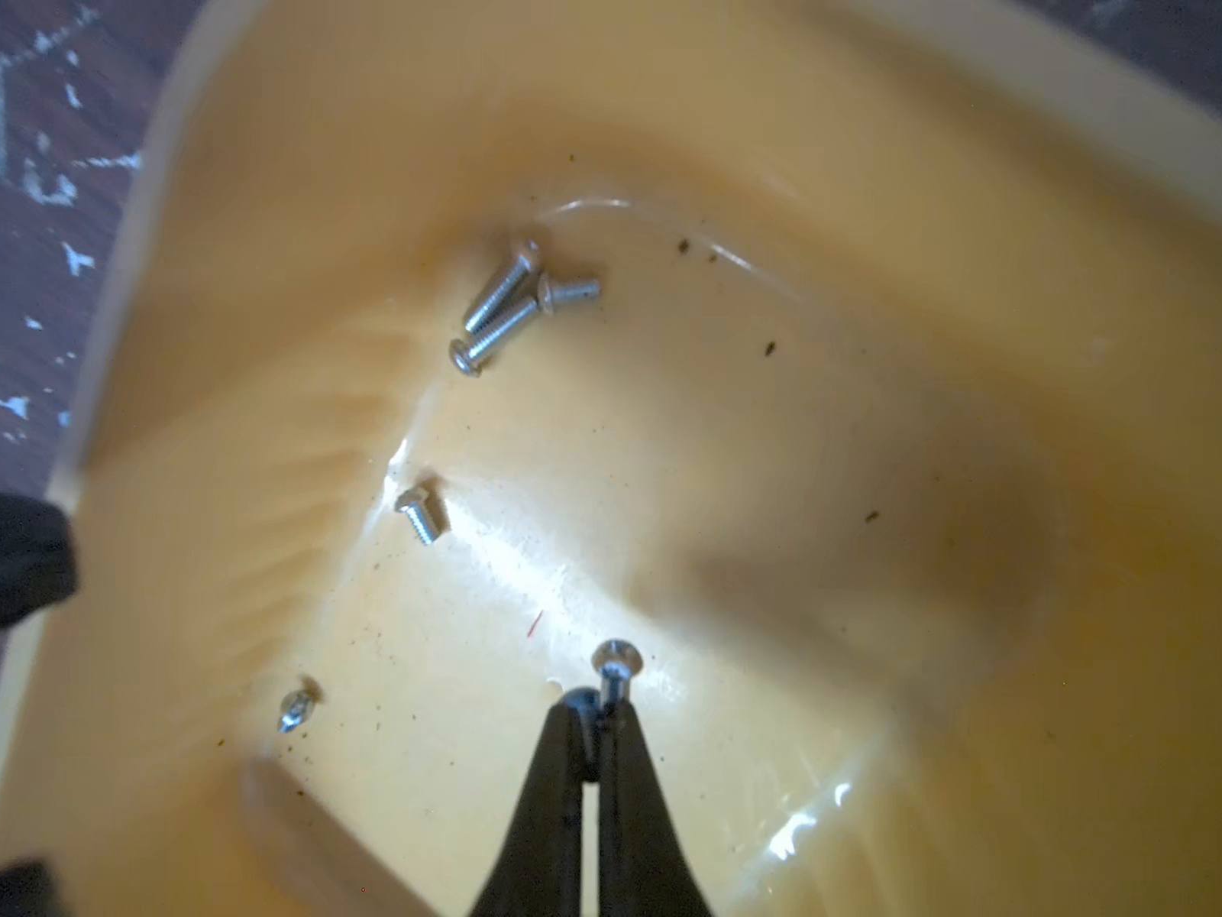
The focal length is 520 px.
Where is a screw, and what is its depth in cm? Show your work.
Position in the image: (521, 265)
Edge pixels: (473, 333), (535, 242)
Apparent size = √((535 - 473)² + (333 - 242)²) = 110 px
Actual size ≈ 2.5 cm
Distance from the camera = focal length × actual size / apparent size = 520 × 2.5 / 110 = 11.8 cm
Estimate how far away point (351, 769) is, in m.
0.158
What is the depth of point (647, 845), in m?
0.064
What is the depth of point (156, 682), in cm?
11.8
